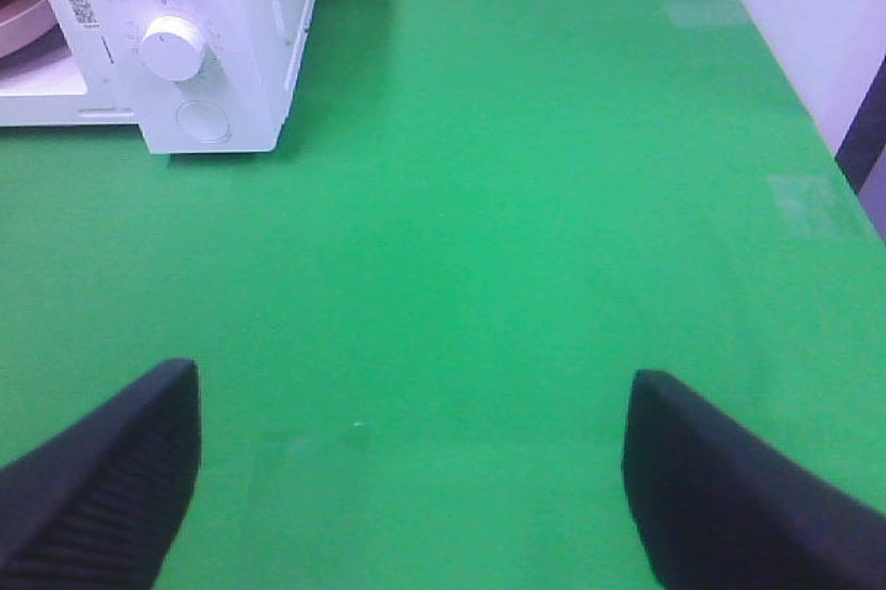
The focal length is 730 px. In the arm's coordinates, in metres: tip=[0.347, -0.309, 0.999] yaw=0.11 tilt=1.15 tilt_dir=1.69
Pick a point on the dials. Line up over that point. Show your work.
Dials: pixel (174, 45)
Going straight down, the gripper lands: below the picture
Error right in the picture: about -0.145 m
Error up in the picture: about 0.327 m
Picture right, in the arm's axes = (cos(yaw), sin(yaw)) = (cos(0.11), sin(0.11)) = (0.994, 0.110)
Picture up, in the arm's axes = (-sin(yaw), cos(yaw)) = (-0.110, 0.994)
Move = error right * picture right + error up * picture up = -0.145 * (0.994, 0.110) + 0.327 * (-0.110, 0.994) = (-0.180, 0.309) m
Goal = tip + move = (0.347, -0.309) + (-0.180, 0.309) = (0.167, 0.000) m
Length of the move = sqrt((-0.180)^2 + 0.309^2) = 0.358 m
Lined up already (within 0.02 m)? 0.358 >= 0.02, so no
